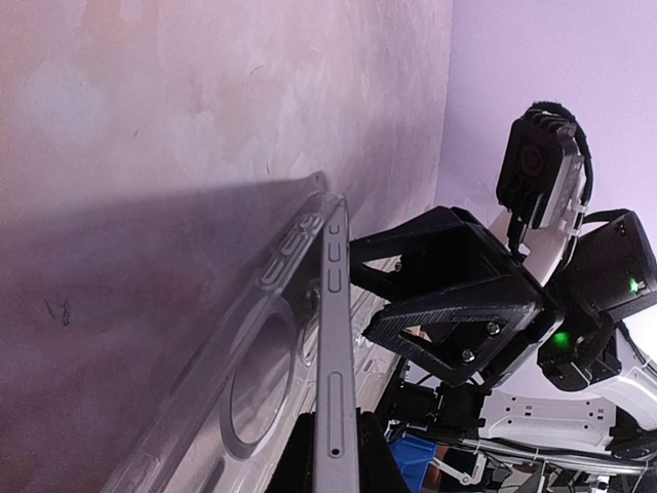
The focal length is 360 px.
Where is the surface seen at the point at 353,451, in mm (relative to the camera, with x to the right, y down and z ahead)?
(5, 43, 69)

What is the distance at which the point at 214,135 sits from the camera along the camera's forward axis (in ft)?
0.280

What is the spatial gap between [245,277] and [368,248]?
8.3 centimetres

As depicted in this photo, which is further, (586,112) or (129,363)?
(586,112)

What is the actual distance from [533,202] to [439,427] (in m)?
0.424

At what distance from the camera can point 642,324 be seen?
50.8cm

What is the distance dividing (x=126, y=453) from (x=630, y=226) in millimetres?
273

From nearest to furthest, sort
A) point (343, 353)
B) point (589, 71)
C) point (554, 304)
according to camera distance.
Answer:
point (343, 353)
point (554, 304)
point (589, 71)

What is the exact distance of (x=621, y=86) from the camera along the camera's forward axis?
433 millimetres

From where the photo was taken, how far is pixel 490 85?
532mm

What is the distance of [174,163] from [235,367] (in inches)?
2.73

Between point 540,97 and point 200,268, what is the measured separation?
0.620 metres

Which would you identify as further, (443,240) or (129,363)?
(443,240)

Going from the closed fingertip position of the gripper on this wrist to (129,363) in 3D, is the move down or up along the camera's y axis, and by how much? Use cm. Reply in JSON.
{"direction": "up", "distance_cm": 2.4}

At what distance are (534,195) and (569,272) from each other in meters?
0.106

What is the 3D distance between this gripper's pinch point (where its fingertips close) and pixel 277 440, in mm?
81

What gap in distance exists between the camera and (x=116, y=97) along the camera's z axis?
5.6 centimetres

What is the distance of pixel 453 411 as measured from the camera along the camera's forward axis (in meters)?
0.465

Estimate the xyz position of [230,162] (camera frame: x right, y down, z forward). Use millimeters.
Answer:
(-27, -23, 94)

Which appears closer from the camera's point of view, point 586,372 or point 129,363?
point 129,363

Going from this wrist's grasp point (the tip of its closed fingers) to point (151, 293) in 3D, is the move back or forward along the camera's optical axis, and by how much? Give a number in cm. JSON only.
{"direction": "back", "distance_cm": 1.9}

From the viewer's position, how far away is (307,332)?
16.4 centimetres

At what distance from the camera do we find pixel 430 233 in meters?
0.195

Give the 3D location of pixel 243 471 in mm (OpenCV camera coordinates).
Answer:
(-36, 95, 131)

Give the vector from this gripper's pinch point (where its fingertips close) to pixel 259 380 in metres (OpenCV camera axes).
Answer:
(-0.028, -0.001, 0.035)

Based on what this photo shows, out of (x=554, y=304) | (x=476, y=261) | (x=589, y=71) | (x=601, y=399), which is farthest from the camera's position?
(x=589, y=71)

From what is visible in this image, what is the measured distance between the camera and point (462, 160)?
23.02 inches
